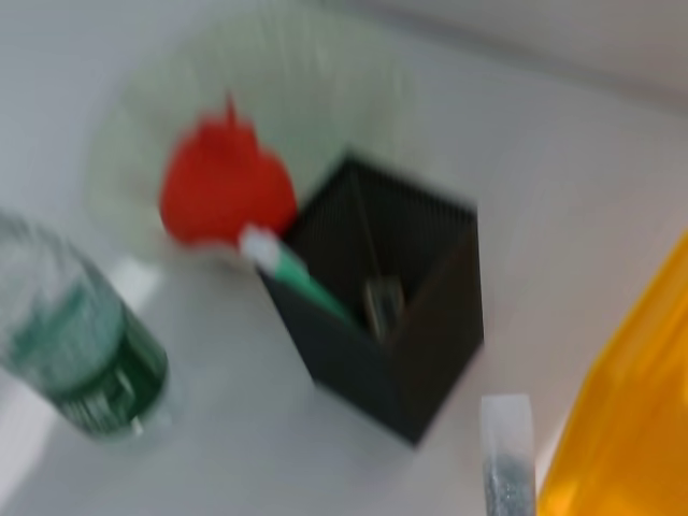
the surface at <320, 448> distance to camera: 37 cm
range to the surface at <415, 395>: 32 cm
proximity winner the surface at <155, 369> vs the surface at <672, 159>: the surface at <155, 369>
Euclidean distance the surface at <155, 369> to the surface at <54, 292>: 8 cm
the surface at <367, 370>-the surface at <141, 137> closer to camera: the surface at <367, 370>
